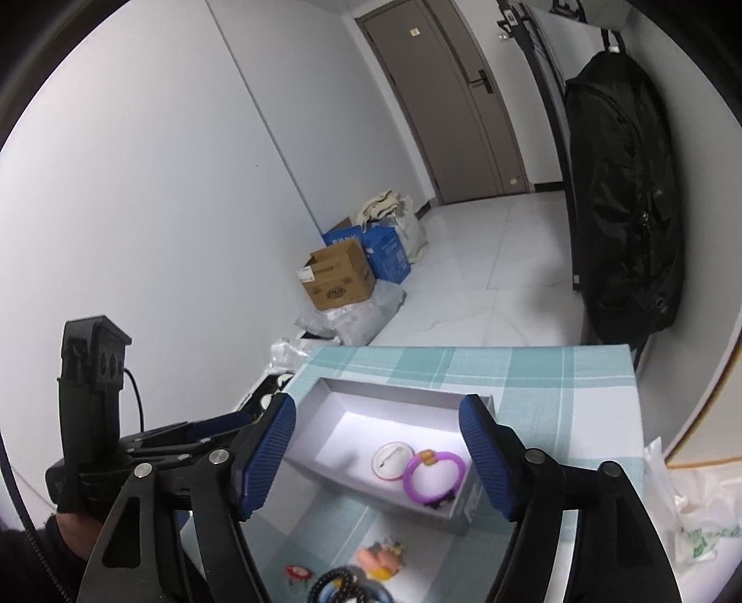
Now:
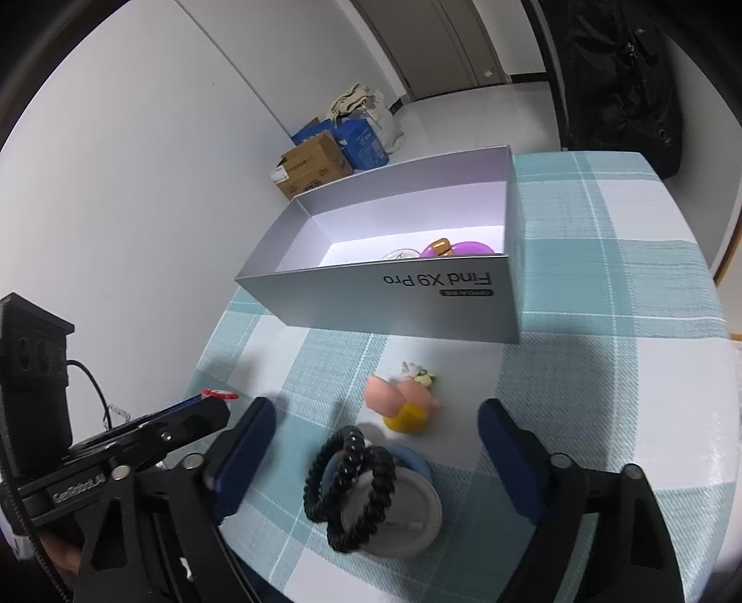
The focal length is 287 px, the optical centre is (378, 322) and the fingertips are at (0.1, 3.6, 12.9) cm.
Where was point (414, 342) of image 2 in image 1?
[395, 521]
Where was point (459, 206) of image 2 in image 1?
[447, 420]
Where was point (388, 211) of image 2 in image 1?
[393, 409]
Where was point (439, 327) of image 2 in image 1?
[413, 516]
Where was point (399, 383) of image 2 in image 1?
[379, 552]
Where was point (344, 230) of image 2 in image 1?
[357, 406]
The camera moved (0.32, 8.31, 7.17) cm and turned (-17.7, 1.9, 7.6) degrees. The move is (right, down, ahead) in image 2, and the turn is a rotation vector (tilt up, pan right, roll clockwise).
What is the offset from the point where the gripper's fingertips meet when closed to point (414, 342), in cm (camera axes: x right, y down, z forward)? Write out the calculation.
In image 1: (395, 521)
Lens distortion: too large to triangulate
Depth by eye ≈ 16.6 cm
Right of the camera = (x - centre x) * depth / focal length = (414 - 378) * 16.6 / 287 = 2.1 cm
Down from the camera = (y - centre y) * depth / focal length = (342 - 322) * 16.6 / 287 = 1.2 cm
Offset = (right, down, depth) - fingertips = (2.1, 1.2, 16.6) - (0.1, 3.6, 12.9) = (2.0, -2.4, 3.7) cm
Between the fingers? no
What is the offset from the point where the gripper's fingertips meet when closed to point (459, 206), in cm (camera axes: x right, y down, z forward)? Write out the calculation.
In image 1: (447, 420)
Lens distortion: too large to triangulate
Depth by eye ≈ 18.3 cm
Right of the camera ≈ 5.7 cm
Down from the camera ≈ -8.1 cm
Offset = (right, down, depth) - fingertips = (5.7, -8.1, 18.3) - (0.1, 3.6, 12.9) = (5.6, -11.7, 5.4) cm
Between the fingers? no
